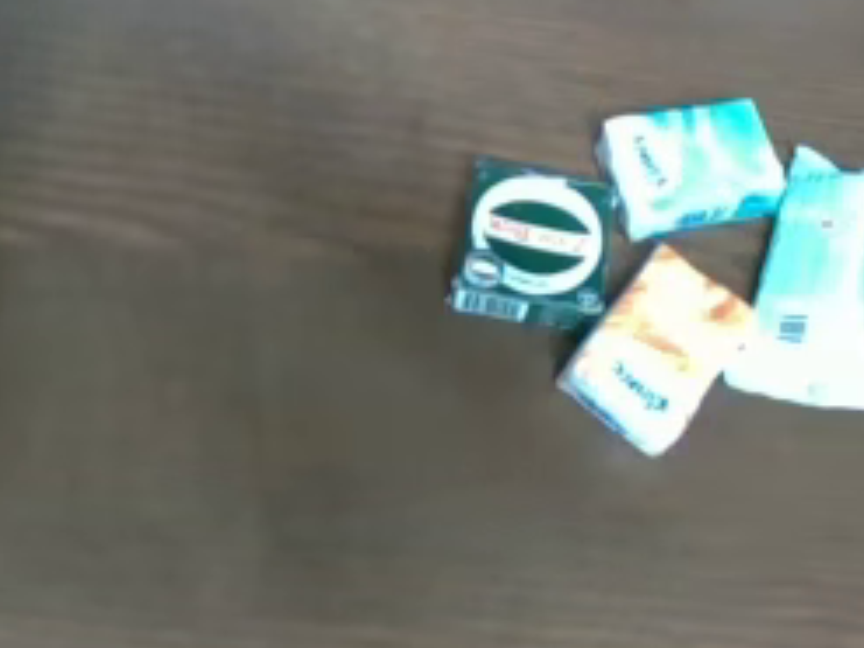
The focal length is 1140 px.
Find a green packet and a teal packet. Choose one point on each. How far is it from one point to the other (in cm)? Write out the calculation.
Green packet: at (529, 267), depth ≈ 47.5 cm
Teal packet: at (694, 169), depth ≈ 49.5 cm
Difference in the image plane ≈ 8.6 cm
Depth difference = 49.5 - 47.5 = 2.0 cm
Straight-line distance = √(difference in the image plane² + depth difference²) = √(8.6² + 2.0²) = 8.8 cm
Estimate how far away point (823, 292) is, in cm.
47.9
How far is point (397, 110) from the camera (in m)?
0.519
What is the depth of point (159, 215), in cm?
48.6
